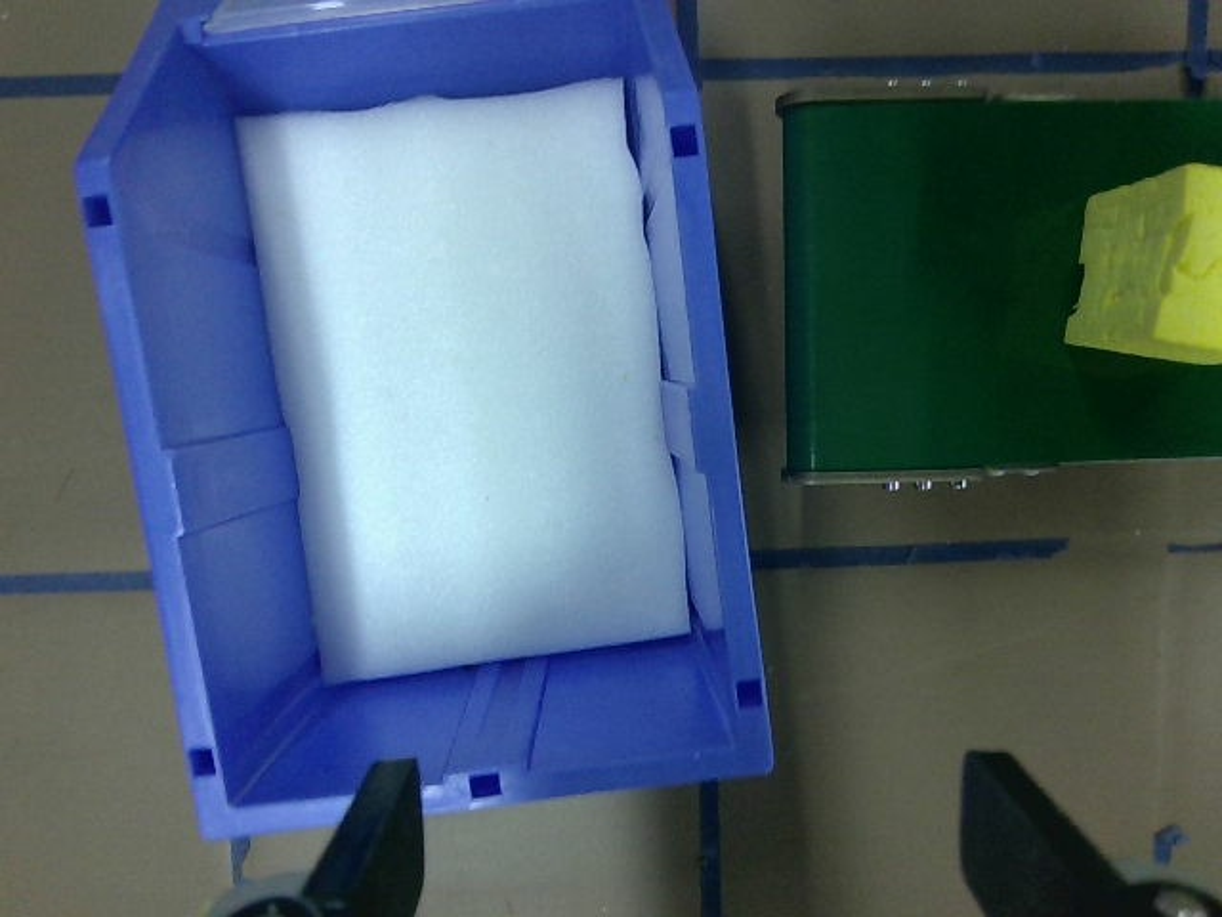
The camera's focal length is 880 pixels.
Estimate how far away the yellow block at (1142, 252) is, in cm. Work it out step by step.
Real span ≈ 6.3 cm
Opposite edges: (1142, 180), (1142, 354)
Span in pixels = 354 − 180 = 174 px
Depth = focal length × real span ÷ span in pixels = 880 × 6.3 ÷ 174 = 31.9 cm
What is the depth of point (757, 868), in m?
0.460
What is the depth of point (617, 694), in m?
0.366
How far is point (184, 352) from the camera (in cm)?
31.9
